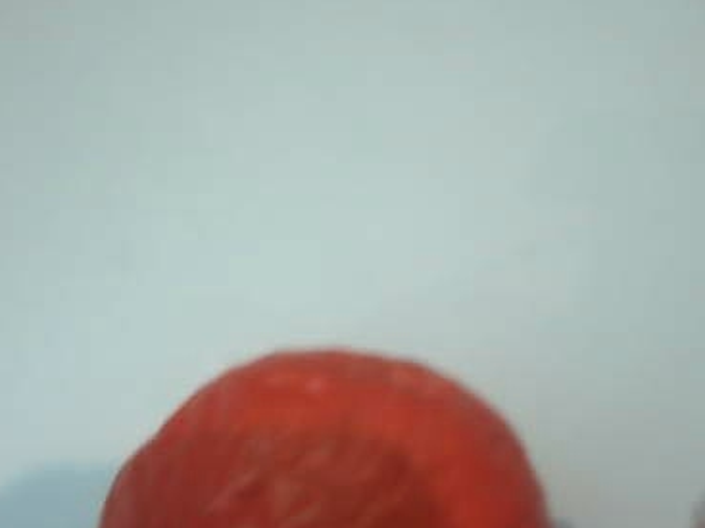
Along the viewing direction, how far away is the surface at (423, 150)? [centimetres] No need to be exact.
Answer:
24
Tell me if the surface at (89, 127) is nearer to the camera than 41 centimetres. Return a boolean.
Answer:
true
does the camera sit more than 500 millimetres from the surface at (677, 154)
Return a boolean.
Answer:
false
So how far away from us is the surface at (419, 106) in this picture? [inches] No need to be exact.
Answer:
10
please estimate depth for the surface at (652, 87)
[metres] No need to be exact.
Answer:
0.26
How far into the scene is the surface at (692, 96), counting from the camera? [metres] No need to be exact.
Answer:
0.26
